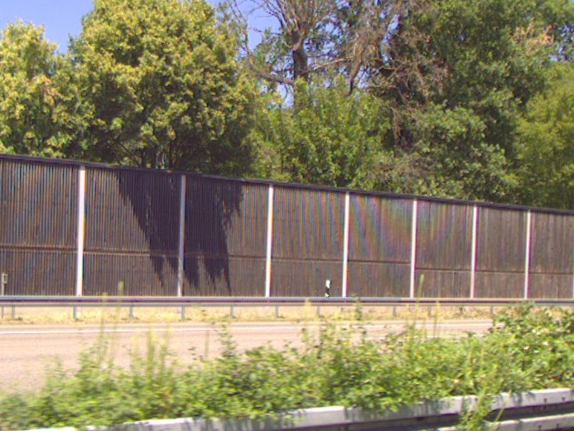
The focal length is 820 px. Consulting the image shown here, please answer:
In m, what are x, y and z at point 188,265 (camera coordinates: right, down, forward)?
(-3.51, 1.72, 29.02)

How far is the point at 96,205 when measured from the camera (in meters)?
26.5

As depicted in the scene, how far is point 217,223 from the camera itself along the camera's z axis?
2987cm

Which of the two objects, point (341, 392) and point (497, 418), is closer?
point (341, 392)

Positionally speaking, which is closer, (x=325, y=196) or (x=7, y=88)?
(x=7, y=88)

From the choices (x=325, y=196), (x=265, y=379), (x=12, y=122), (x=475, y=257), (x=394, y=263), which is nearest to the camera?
(x=265, y=379)

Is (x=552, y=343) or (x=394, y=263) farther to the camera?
(x=394, y=263)

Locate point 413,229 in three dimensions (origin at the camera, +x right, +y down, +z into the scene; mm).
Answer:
(5272, 617, 36943)

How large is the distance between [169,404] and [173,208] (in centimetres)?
2444

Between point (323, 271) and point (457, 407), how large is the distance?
27603mm

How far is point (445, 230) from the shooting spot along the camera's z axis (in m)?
38.3

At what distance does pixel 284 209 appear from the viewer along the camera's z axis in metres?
32.0

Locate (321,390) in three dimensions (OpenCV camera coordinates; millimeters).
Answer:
(202, 1039, 5118)

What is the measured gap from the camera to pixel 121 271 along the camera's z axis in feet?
88.9

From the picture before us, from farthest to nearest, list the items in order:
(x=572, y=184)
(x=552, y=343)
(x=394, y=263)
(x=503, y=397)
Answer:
(x=572, y=184), (x=394, y=263), (x=552, y=343), (x=503, y=397)

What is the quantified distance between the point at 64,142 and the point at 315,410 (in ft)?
81.3

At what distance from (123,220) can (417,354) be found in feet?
73.7

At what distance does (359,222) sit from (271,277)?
5081 millimetres

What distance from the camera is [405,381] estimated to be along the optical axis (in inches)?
212

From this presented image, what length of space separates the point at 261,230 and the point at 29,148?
9.26 metres

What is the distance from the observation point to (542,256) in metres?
43.1

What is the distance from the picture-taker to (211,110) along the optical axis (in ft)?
91.1

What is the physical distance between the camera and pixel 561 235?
44216 millimetres
